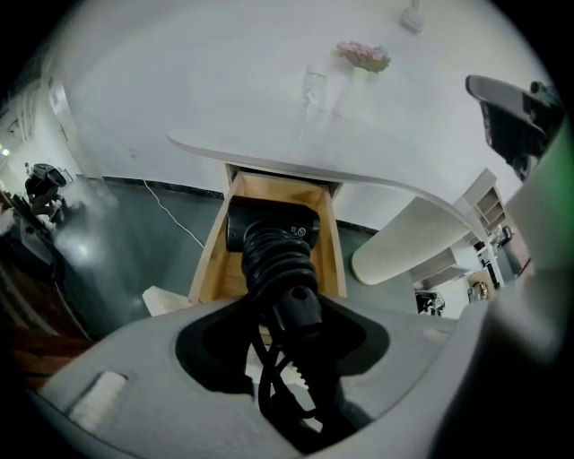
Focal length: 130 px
Is the surface at 173,194 further away from the camera than the surface at 389,230?
Answer:
yes
The surface at 180,178 is how far from the camera? A rough figure will do. Reply in plain English.
Answer:
About 90 centimetres.
How far away from the viewer does the surface at 382,304 sit? A rough figure will do. Reply in plain English.
Answer:
Around 78 centimetres.
